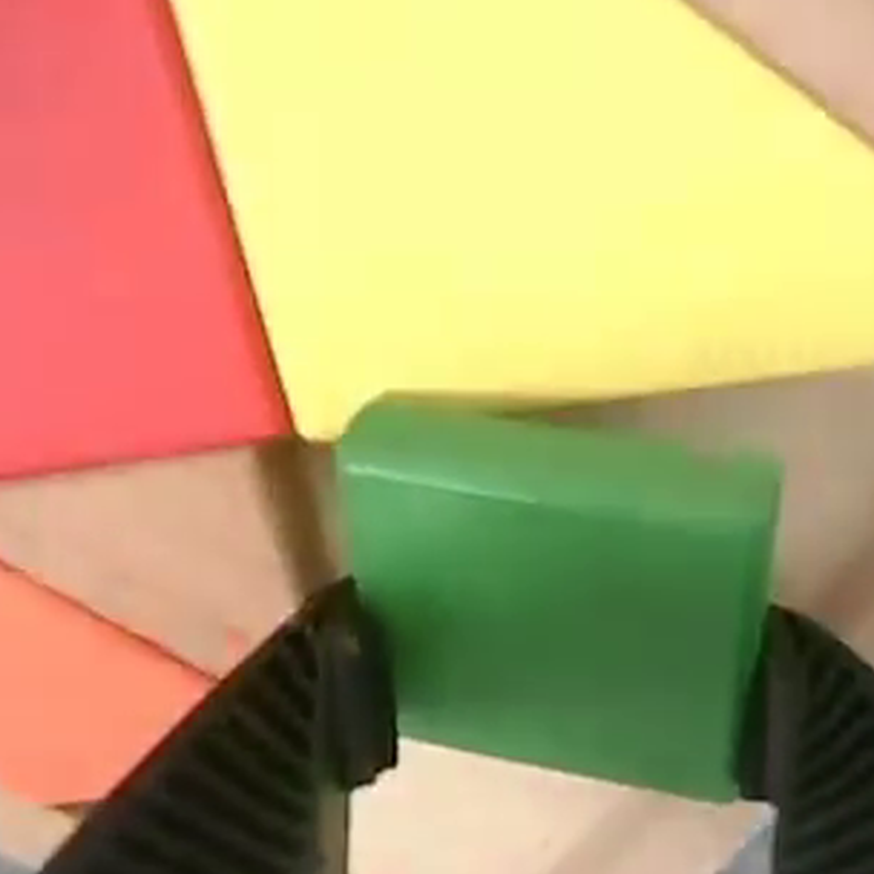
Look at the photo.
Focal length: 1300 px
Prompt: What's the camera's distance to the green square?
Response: Approximately 4.1 inches.

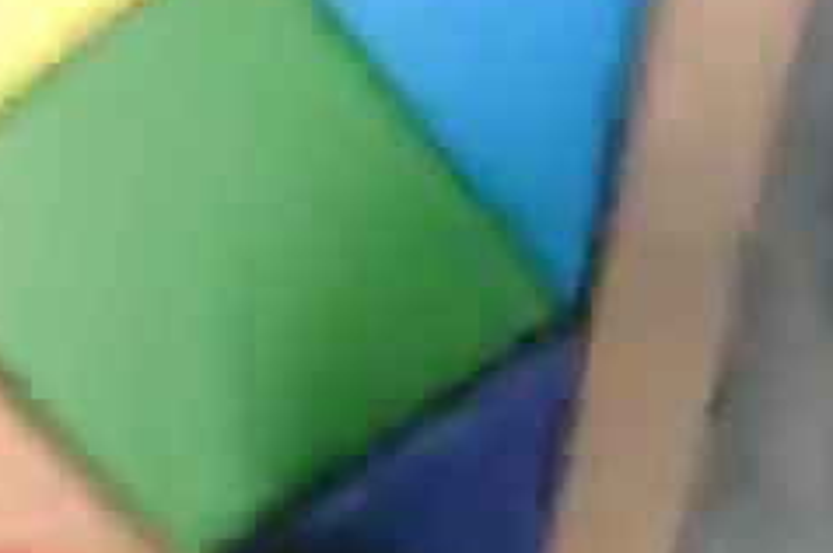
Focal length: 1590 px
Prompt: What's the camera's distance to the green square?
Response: Approximately 4.2 inches.

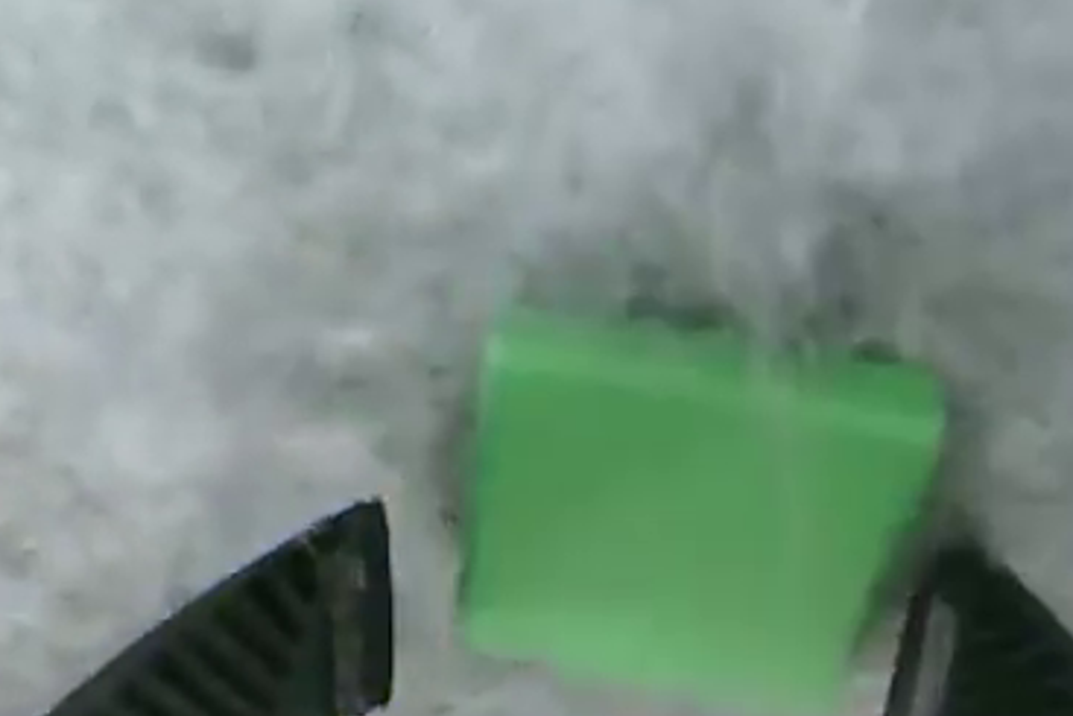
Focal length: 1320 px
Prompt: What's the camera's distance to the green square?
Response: Approximately 4.5 inches.

